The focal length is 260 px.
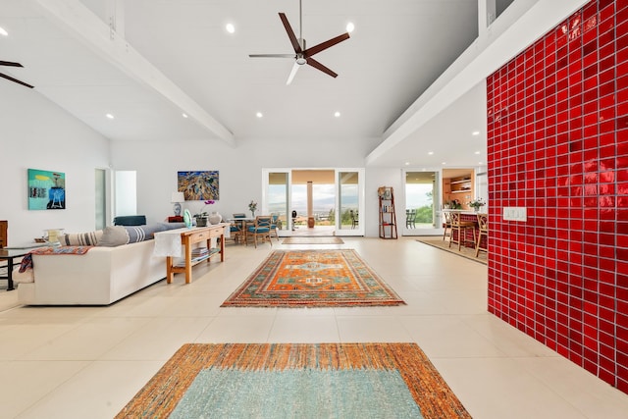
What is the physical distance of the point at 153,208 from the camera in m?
8.55

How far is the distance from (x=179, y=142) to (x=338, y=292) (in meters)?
7.77

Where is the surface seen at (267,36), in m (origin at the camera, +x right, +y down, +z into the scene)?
(-0.82, -3.03, 4.64)

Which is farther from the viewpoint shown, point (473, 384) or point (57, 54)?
point (57, 54)

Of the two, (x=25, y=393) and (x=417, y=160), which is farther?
(x=417, y=160)

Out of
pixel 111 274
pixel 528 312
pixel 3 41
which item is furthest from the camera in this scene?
pixel 3 41

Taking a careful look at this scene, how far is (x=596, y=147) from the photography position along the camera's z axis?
5.33 feet

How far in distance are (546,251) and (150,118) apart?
871 centimetres

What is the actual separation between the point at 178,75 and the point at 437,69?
17.8 feet

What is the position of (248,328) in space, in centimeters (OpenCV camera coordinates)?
(-56, 102, 226)

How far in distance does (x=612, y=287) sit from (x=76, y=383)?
3.21 metres

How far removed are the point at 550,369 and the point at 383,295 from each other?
1504mm

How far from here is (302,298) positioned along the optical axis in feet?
9.68

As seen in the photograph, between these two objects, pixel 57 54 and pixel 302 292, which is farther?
pixel 57 54

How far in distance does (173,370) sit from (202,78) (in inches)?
225

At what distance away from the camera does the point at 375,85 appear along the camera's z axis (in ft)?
19.9

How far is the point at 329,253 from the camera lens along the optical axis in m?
5.62

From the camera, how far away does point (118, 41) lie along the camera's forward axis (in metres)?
3.42

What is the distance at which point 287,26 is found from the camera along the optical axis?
10.4 feet

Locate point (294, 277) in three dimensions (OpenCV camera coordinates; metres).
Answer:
(-0.28, 0.99, 3.84)

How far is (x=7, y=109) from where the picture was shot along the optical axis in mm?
5543

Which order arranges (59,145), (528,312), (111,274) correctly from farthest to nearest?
(59,145), (111,274), (528,312)

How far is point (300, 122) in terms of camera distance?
7.54 m
